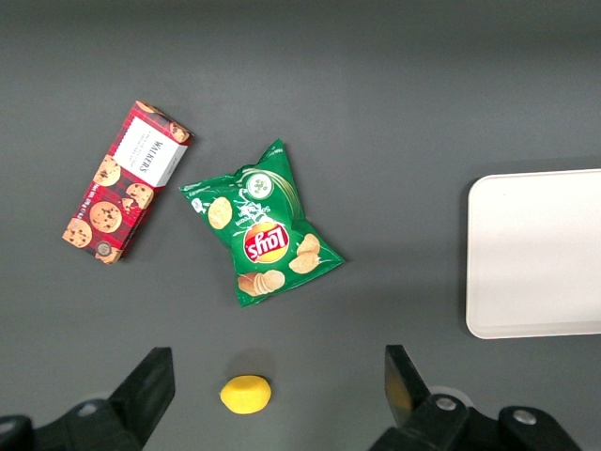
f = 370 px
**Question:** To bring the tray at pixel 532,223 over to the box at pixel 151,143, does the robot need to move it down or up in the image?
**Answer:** up

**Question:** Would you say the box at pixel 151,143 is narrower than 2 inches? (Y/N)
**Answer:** N

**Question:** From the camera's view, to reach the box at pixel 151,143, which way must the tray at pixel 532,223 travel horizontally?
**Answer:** left

